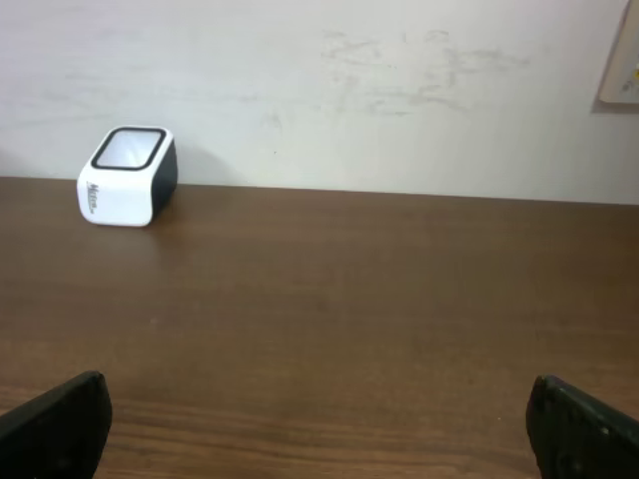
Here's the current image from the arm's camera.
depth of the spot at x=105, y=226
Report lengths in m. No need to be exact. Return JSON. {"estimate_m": 0.51}
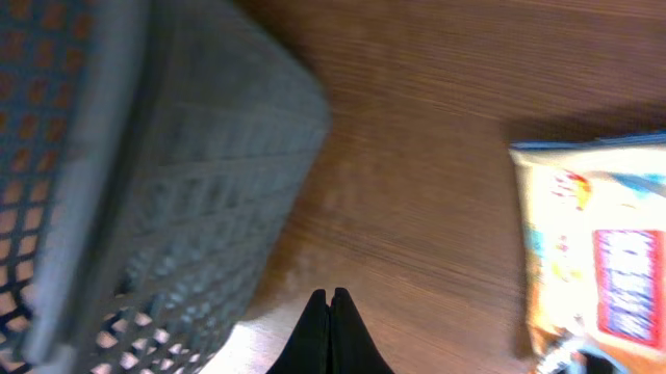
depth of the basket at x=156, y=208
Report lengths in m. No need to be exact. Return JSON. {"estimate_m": 0.18}
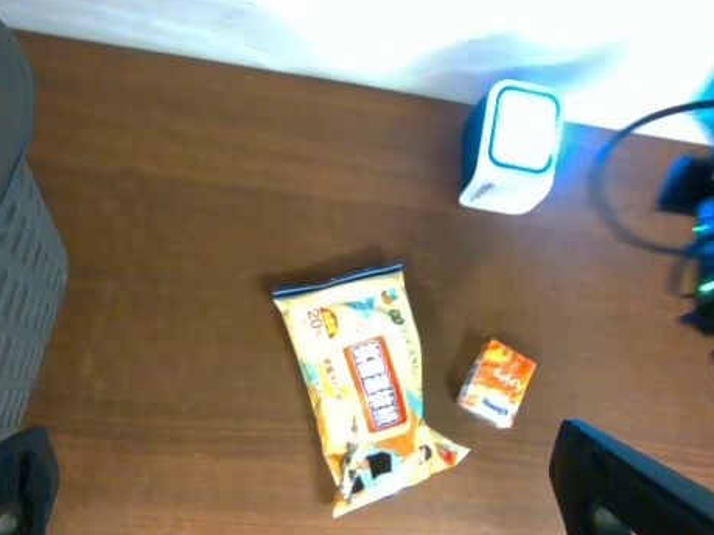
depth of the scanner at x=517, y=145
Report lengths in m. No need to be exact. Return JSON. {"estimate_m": 0.57}
